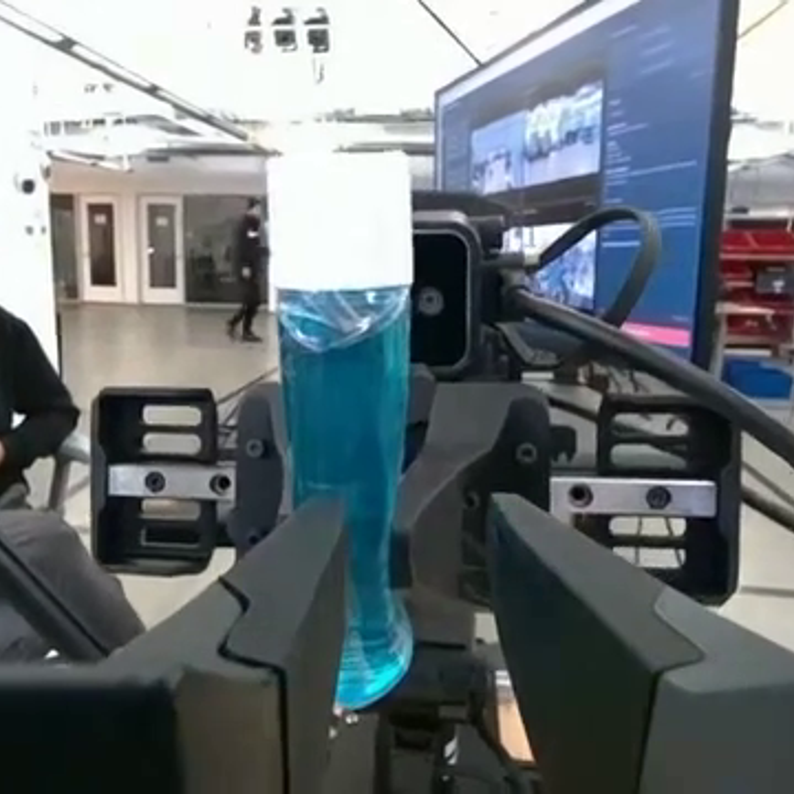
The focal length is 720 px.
After going 0.02 m forward, am I still short of the white cap near column 340, row 195?

no

What planar nudge makes the fingers point straight at the white cap near column 340, row 195?

0.012 m left, then 0.047 m up

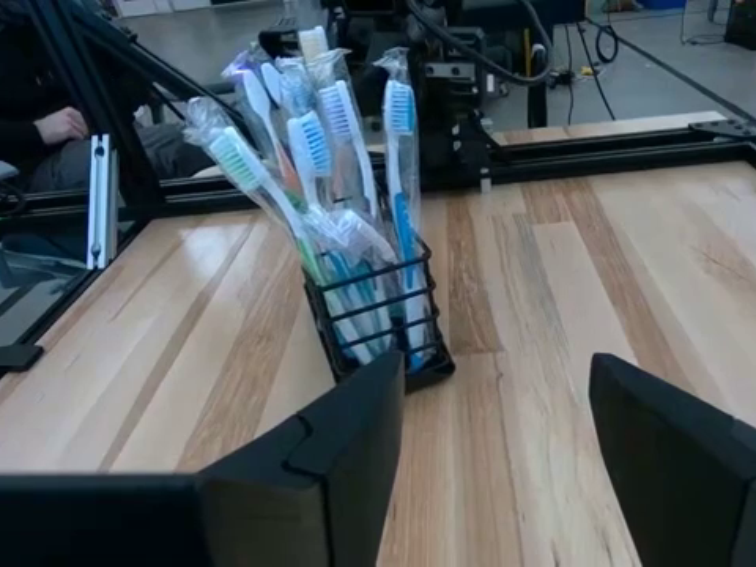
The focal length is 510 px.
After going 0.09 m forward, am I still short of the toothbrush near column 230, row 150?

yes

What planar nudge makes the fingers point straight at the toothbrush near column 230, row 150?

0.118 m left, then 0.030 m up

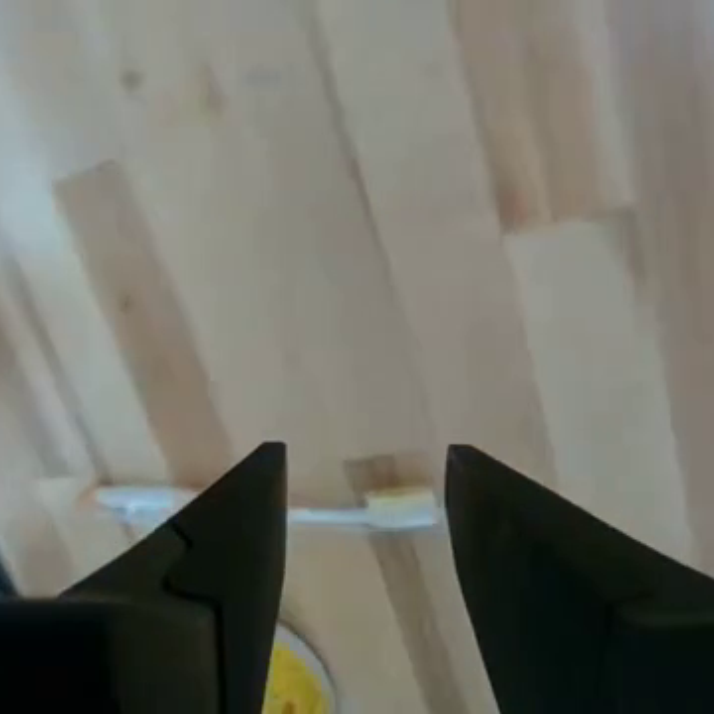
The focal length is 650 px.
After going 0.06 m forward, am I still short of the toothbrush near column 399, row 508?

yes

What planar nudge makes the fingers point straight at the toothbrush near column 399, row 508?

0.029 m right, then 0.102 m down

